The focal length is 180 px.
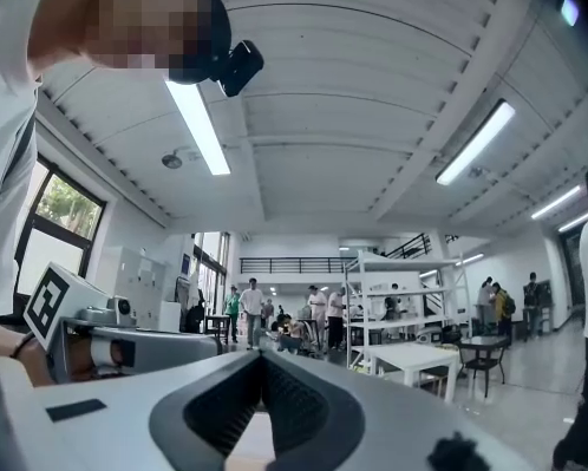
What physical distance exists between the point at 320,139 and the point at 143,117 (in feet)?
6.09

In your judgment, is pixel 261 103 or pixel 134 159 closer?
pixel 261 103

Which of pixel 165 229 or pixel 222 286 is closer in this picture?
pixel 165 229

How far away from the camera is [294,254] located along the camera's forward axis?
5447mm

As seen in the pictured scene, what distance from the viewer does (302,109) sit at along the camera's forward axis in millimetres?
1560

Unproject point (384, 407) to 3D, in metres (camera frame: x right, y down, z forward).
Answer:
(0.054, 0.089, 0.066)

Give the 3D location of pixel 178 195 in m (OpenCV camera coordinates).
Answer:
(-1.819, -0.706, 2.514)

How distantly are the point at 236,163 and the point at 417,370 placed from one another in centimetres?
280.7

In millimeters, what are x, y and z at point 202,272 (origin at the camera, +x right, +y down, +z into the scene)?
(-2503, 969, 4399)

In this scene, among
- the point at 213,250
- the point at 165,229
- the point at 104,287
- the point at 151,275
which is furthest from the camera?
the point at 213,250

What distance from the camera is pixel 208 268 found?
4633 mm

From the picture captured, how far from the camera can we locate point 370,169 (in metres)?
2.30

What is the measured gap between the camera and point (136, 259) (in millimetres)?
1751

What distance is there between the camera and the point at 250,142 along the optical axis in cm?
168.6

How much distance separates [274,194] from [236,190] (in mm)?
577

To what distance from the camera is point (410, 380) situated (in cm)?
105.0

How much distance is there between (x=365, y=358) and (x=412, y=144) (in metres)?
2.58

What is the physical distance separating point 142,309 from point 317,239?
4878 mm

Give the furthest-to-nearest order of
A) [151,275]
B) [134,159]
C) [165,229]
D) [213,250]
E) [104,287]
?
1. [213,250]
2. [165,229]
3. [151,275]
4. [134,159]
5. [104,287]

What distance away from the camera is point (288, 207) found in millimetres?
3079

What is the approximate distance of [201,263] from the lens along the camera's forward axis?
172.94 inches

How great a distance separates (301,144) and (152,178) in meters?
2.09

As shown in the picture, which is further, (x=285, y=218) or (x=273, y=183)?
(x=285, y=218)
